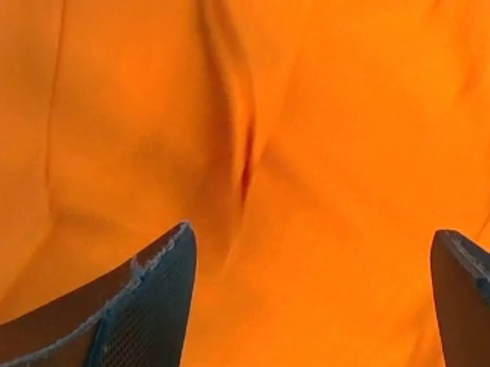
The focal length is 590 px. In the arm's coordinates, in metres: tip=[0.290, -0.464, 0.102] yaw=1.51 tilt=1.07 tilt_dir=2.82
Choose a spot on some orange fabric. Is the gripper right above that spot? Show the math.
Orange fabric: pixel (139, 20)
Going straight down, the gripper lands at: (230, 240)
Offset right in the image ~ -0.038 m
Offset up in the image ~ 0.077 m
Image right, in the arm's axes = (cos(yaw), sin(yaw)) = (cos(1.51), sin(1.51)) = (0.061, 0.998)
Image up, in the arm's axes = (-sin(yaw), cos(yaw)) = (-0.998, 0.061)
Move = offset right * image right + offset up * image up = -0.038 * (0.061, 0.998) + 0.077 * (-0.998, 0.061) = (-0.079, -0.033) m
New position = tip + move = (0.290, -0.464) + (-0.079, -0.033) = (0.211, -0.497) m
Distance to move = sqrt((-0.079)**2 + (-0.033)**2) = 0.086 m
Lined up (within 0.02 m)? 0.086 >= 0.02, so no
